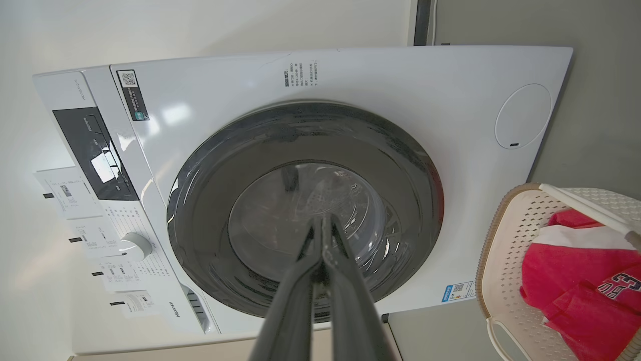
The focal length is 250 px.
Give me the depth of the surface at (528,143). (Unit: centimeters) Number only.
39.6
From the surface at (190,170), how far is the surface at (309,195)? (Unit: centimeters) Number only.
19.4
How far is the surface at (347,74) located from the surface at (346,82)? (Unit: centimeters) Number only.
1.0
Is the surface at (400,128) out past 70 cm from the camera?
no
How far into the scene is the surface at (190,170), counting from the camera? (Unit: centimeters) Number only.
33.3
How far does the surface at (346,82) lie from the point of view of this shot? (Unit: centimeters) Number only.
33.3
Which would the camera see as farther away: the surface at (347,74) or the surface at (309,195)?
surface at (309,195)
